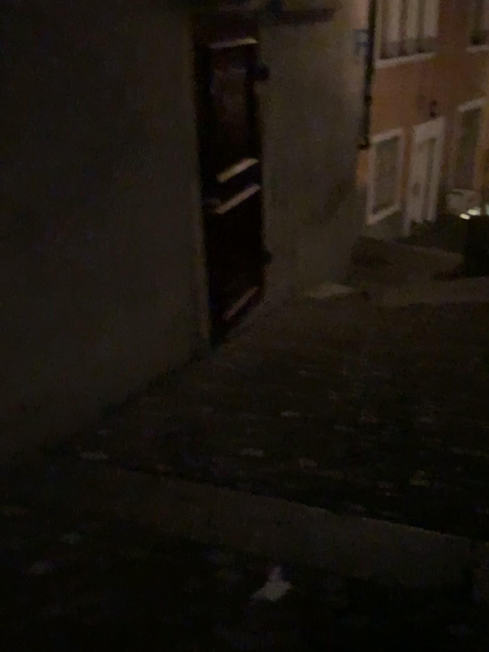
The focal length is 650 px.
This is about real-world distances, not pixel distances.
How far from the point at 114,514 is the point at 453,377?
94.2 inches

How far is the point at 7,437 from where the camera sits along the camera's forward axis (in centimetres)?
249

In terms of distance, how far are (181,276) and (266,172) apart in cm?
147

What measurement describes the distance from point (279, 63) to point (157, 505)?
3484mm

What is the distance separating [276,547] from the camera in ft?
6.80

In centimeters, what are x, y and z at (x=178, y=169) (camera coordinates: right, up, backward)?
(-36, 85, -354)

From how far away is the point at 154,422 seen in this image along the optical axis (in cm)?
311

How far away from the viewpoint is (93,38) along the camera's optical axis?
2.68m

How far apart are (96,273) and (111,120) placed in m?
0.67

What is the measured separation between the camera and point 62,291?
273 centimetres

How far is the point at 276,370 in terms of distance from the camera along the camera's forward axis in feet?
12.8

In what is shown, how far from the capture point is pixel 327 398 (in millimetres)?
3517

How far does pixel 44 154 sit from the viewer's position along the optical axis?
8.17 ft

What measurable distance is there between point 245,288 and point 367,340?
95cm

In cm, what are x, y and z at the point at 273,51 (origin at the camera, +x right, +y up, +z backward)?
(20, 190, -453)

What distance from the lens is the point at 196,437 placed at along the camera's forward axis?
2.96 metres

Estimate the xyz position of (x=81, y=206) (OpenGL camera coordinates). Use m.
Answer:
(-0.69, 0.50, -2.76)

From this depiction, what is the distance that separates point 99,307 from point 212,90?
5.08 feet
